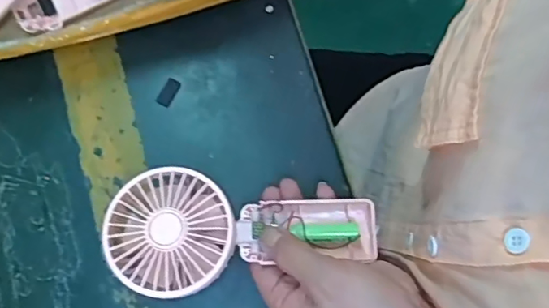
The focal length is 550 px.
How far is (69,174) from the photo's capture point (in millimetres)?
421

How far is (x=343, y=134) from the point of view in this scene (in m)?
0.60

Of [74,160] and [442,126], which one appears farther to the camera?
[74,160]

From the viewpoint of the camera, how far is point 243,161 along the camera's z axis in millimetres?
427

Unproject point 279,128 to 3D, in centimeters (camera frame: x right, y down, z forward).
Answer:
(0.4, -2.0, 43.3)

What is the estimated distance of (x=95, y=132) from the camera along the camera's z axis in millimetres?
430

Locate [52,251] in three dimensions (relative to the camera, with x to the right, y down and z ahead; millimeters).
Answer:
(-165, 73, 407)

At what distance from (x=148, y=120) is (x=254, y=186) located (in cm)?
10.0

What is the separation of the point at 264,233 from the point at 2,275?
197 mm

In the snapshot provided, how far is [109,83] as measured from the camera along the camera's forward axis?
0.44m

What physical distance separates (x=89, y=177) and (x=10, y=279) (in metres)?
0.09

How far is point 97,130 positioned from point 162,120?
0.164 ft

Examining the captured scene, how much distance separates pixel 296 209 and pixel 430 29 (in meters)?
0.94

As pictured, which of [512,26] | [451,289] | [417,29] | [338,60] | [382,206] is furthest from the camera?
[417,29]

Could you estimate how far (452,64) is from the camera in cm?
30.0

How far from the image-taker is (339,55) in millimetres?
668

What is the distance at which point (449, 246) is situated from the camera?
30.5 centimetres

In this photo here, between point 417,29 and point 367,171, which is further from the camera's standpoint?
point 417,29

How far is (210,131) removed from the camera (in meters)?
0.43

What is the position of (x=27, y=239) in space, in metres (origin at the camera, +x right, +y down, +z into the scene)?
(-0.183, 0.064, 0.407)

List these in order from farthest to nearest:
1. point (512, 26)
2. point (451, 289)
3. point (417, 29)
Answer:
point (417, 29) > point (451, 289) > point (512, 26)

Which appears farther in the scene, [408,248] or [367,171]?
[367,171]
